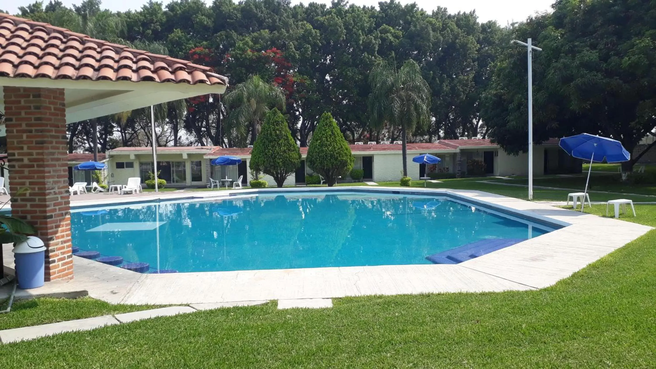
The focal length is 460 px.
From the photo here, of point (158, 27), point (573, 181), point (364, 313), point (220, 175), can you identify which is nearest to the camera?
point (364, 313)

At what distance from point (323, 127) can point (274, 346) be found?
22.4 m

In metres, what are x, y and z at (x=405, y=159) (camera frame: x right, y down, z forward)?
(4.81, -1.55, 28.52)

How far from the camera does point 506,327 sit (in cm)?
392

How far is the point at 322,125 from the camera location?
84.1ft

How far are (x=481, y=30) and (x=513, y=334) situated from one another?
4012 centimetres

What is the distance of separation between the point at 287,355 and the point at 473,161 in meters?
32.2

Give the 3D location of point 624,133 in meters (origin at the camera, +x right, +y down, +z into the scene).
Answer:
(14.98, -2.59, 23.05)

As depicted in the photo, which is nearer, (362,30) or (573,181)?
(573,181)

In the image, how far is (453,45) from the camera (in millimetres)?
37375

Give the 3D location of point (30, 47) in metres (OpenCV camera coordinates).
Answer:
(-3.24, -1.50, 4.98)

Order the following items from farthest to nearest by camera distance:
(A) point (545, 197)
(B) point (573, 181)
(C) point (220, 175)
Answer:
(C) point (220, 175), (B) point (573, 181), (A) point (545, 197)

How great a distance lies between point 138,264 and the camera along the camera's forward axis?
7941mm

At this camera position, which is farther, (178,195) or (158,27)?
(158,27)

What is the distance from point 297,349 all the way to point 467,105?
3742 cm

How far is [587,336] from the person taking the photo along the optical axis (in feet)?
11.9

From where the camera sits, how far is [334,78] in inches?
1462

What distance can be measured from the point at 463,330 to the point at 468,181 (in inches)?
989

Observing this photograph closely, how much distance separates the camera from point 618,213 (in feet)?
38.5

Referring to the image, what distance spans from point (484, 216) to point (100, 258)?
1153 centimetres

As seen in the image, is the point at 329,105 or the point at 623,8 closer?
the point at 623,8

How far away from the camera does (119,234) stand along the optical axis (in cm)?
1289

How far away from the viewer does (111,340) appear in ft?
12.6
